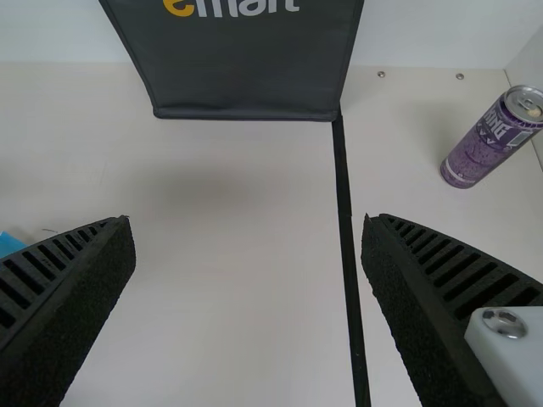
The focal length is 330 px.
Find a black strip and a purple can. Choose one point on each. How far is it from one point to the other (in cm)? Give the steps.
Black strip: pixel (355, 358), depth ≈ 39.3 cm
Purple can: pixel (513, 119), depth ≈ 36.3 cm
Difference in the image plane ≈ 32.4 cm
Depth difference = 39.3 - 36.3 = 3.0 cm
Distance = √(difference in the image plane² + depth difference²) = √(32.4² + 3.0²) = 32.5 cm
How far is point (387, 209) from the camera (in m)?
0.478
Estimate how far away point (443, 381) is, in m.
0.064
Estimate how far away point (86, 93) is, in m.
0.560
